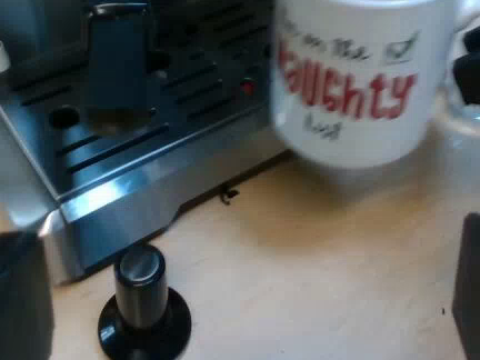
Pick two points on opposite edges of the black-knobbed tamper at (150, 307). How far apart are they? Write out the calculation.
Physical size ≈ 4.5 cm
Opposite edges: (103, 307), (187, 307)
Size in pixels = 187 − 103 = 84 px
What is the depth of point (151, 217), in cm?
38.5
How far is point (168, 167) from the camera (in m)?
0.380
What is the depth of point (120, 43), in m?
0.236
